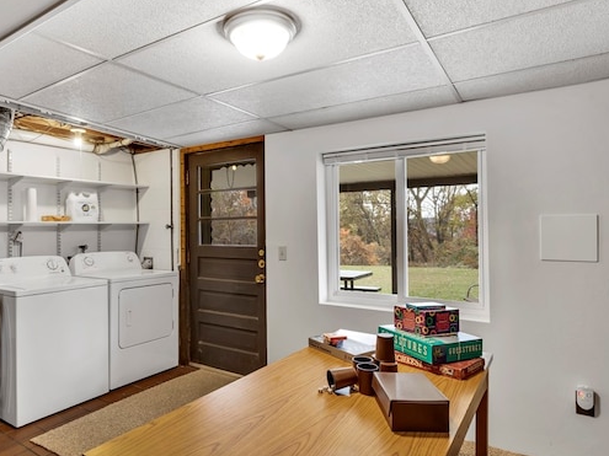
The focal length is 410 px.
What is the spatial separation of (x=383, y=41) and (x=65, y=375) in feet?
10.2

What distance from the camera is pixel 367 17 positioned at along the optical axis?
1.59 metres

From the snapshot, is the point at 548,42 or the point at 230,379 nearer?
the point at 548,42

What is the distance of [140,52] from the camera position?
1784 mm

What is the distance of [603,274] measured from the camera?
2.41 m

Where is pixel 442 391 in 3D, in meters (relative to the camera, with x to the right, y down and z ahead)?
(0.49, 0.58, 1.50)

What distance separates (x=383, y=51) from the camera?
1.91 meters

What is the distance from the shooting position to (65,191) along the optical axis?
3.75 metres

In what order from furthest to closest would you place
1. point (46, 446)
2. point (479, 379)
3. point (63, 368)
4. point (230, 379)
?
1. point (230, 379)
2. point (63, 368)
3. point (46, 446)
4. point (479, 379)

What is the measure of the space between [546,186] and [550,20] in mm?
1139

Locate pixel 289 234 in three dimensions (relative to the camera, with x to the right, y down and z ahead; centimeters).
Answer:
(-13, 5, 339)

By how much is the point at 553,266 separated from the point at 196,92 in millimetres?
2333

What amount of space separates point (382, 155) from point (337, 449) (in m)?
2.34

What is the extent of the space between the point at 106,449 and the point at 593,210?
2633 mm

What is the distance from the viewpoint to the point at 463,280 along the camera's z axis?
2928 mm

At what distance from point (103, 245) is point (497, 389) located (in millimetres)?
3693

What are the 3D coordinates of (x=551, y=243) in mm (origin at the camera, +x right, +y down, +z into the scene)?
(1438, 93, 2520)

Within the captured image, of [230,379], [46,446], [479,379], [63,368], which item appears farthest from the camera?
[230,379]

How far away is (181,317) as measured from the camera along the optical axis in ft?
13.1

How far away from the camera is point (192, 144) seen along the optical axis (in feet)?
12.4

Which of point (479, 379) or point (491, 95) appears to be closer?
point (479, 379)

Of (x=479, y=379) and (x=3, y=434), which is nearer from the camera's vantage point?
(x=479, y=379)

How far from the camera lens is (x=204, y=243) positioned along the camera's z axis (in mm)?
3941
